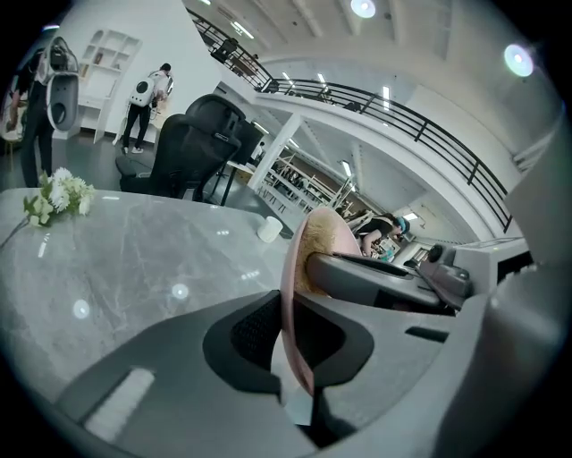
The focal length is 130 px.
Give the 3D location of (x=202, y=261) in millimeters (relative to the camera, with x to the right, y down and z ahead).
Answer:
(-223, 101, 329)

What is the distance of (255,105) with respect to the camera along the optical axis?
3.590m

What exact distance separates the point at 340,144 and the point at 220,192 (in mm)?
3416

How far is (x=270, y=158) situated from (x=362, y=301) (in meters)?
3.626

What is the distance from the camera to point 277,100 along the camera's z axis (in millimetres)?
3054

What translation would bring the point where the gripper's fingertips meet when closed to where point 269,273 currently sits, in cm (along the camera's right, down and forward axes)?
(-5.9, 11.8, 34.8)

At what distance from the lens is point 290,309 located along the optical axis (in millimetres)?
93

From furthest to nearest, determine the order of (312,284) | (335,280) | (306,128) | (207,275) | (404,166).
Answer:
(306,128) → (404,166) → (207,275) → (312,284) → (335,280)

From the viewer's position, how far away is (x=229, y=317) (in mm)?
62

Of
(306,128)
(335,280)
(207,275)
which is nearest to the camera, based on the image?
(335,280)

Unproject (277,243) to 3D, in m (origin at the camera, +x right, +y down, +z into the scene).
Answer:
(-0.032, 0.092, 0.653)

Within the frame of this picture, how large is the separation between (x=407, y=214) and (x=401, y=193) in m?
0.748

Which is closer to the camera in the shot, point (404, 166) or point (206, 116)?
point (206, 116)

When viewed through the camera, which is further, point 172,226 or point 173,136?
point 173,136

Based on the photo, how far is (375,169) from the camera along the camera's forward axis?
10.427 feet

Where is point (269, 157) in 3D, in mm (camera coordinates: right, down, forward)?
(-370, -1720, 3230)

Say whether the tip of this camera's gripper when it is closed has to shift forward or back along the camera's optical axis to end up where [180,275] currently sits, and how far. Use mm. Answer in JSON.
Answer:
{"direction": "forward", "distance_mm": 147}

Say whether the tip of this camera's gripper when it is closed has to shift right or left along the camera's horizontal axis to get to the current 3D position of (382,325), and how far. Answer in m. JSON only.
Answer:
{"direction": "right", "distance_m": 0.040}

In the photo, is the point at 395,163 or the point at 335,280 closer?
the point at 335,280

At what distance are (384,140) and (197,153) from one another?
2.806 m

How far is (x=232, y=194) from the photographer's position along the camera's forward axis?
270.5 cm

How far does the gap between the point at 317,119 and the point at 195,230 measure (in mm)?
3329

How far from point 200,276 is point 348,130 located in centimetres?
311.1

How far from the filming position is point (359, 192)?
16.149ft

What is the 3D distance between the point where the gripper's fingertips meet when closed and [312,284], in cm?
1.8

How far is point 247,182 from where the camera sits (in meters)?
3.831

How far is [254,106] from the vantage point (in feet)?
12.019
